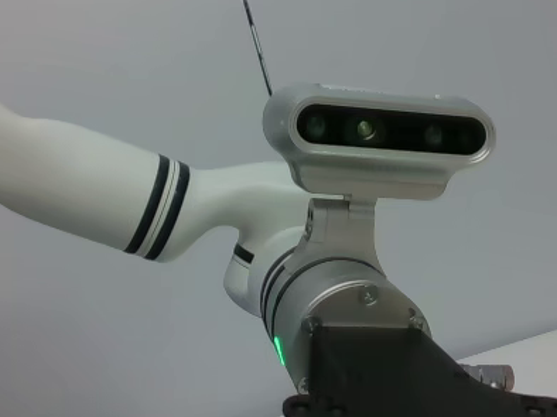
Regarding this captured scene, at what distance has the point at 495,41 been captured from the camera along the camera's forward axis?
84.7 centimetres

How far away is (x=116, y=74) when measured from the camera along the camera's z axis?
82.4 centimetres

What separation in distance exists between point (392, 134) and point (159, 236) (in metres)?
0.17

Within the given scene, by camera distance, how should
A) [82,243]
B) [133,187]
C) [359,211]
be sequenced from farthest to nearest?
[82,243]
[133,187]
[359,211]

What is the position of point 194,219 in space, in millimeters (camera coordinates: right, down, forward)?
(-43, 6, 443)

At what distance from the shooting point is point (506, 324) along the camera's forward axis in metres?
0.88

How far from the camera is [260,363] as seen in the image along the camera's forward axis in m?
0.86

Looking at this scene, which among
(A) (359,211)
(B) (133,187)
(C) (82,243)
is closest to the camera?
(A) (359,211)

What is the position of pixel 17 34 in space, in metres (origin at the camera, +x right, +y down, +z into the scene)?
(-0.242, -0.162, 0.810)

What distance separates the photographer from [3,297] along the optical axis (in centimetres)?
82.6

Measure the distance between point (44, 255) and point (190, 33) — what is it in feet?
0.83

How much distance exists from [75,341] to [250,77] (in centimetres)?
30.5

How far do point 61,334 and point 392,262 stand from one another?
1.080 feet

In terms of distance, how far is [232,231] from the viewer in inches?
32.93

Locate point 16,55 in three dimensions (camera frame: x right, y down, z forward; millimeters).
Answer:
(-244, -143, 812)

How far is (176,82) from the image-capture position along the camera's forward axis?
83.0 cm

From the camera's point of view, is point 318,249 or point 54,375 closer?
point 318,249

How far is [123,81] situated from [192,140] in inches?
3.38

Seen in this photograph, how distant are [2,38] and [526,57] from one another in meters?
0.51

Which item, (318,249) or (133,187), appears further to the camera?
(133,187)

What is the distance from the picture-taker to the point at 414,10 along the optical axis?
83.9 cm

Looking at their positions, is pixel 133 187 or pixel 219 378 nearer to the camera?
pixel 133 187

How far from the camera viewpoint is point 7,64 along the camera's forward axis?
2.665 feet
